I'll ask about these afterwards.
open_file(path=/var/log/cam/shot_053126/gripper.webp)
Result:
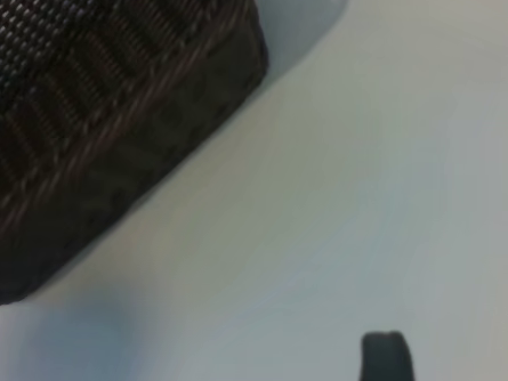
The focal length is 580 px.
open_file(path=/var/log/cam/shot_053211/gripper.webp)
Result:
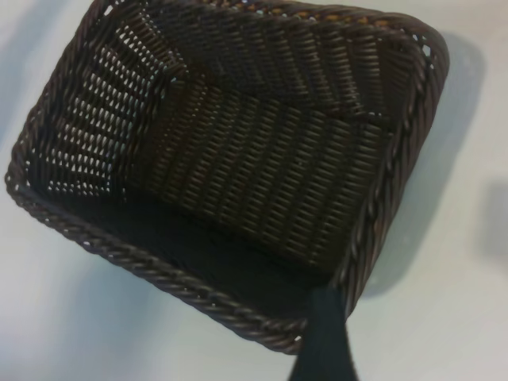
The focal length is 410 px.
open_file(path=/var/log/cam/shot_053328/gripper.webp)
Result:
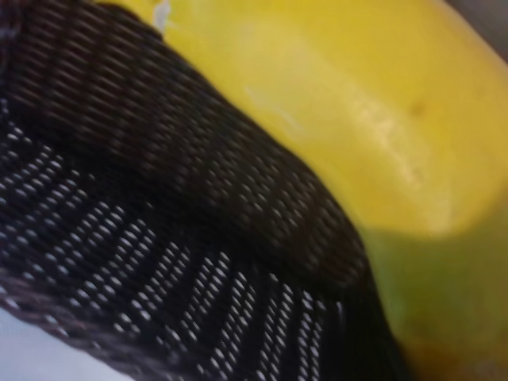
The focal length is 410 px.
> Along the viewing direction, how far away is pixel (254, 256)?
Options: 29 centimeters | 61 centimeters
29 centimeters
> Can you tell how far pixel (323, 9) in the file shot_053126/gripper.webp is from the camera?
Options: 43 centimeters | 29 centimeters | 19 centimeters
43 centimeters
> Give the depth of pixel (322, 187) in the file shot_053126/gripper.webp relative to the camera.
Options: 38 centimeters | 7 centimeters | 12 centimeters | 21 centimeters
38 centimeters
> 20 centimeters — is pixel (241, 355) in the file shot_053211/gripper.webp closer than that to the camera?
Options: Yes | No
No
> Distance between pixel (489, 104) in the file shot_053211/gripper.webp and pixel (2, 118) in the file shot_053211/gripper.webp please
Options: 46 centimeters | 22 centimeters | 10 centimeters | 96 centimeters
46 centimeters
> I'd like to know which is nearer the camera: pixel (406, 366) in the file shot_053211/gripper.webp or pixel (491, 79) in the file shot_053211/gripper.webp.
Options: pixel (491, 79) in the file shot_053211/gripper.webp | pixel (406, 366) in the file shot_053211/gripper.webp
pixel (406, 366) in the file shot_053211/gripper.webp
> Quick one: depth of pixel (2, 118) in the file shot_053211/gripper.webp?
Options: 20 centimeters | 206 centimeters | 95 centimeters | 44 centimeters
44 centimeters
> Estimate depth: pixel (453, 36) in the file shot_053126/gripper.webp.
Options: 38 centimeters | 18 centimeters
38 centimeters
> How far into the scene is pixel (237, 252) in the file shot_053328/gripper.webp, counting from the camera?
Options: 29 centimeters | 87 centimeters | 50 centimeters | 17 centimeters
29 centimeters
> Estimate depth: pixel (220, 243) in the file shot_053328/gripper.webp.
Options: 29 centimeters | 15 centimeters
29 centimeters
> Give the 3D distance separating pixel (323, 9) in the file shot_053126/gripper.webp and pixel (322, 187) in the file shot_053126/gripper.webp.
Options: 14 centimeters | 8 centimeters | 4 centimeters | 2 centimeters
14 centimeters
